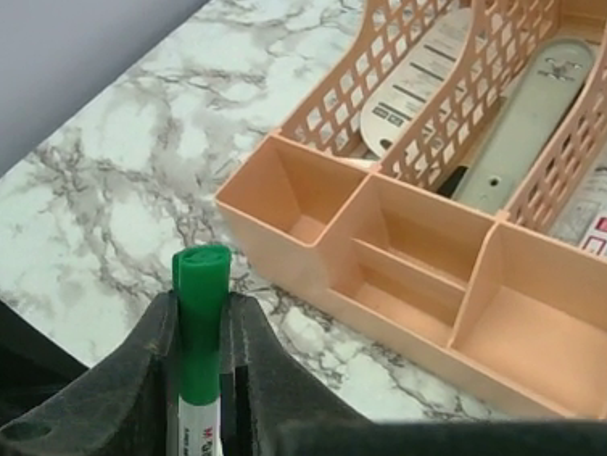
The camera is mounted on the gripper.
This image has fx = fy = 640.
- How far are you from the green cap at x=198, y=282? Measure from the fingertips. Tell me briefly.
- Something like 1.5 cm.
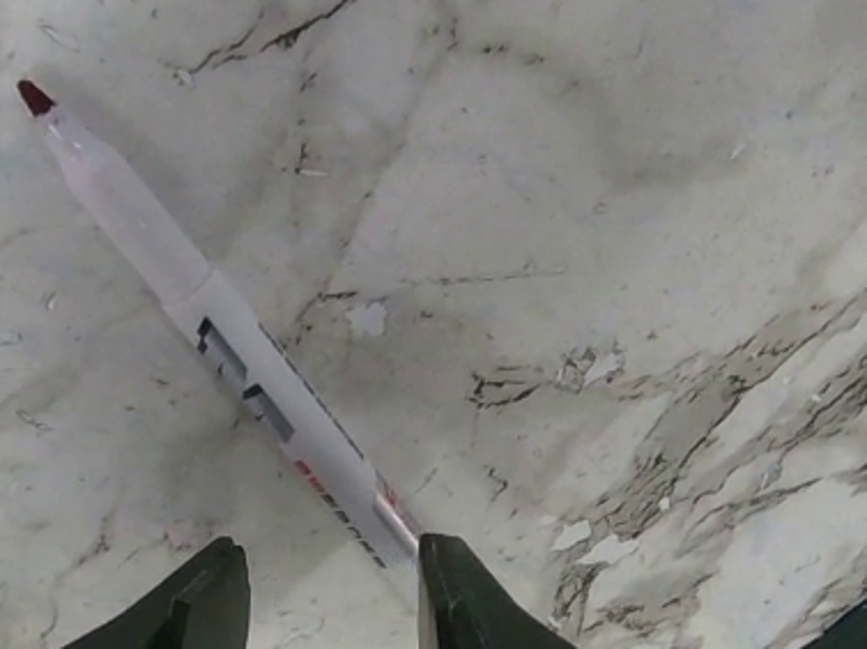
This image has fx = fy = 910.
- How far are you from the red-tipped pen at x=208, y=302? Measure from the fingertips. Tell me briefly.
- Something like 4.5 cm.
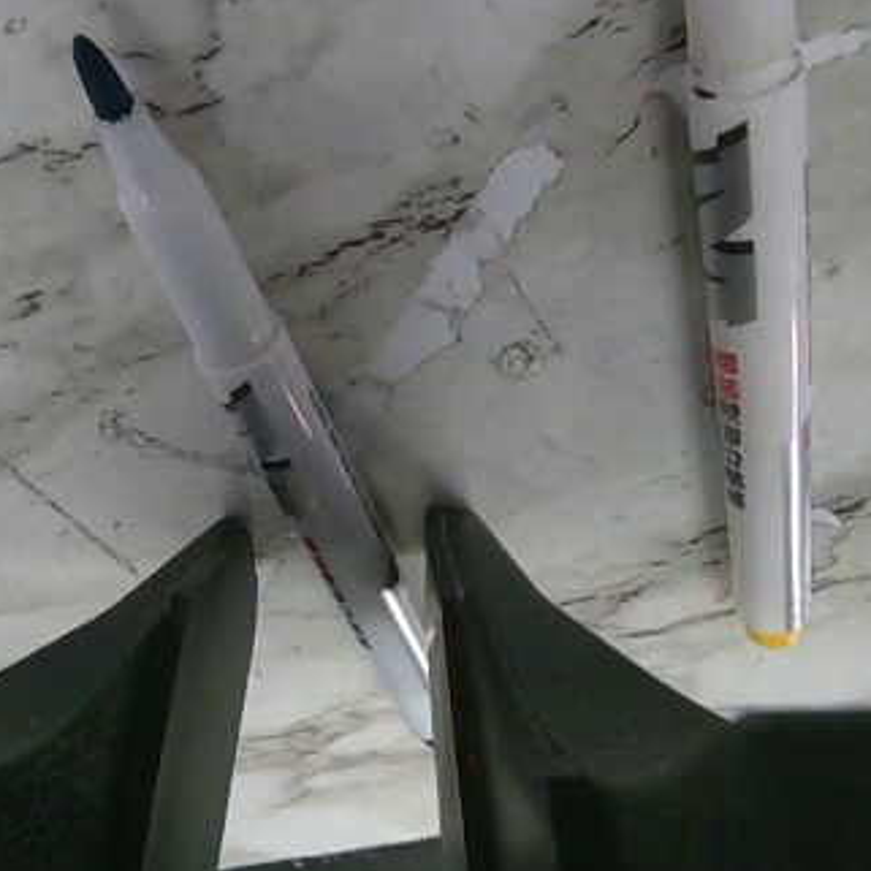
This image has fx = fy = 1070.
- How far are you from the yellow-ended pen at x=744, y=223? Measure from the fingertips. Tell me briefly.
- Something like 7.4 cm.
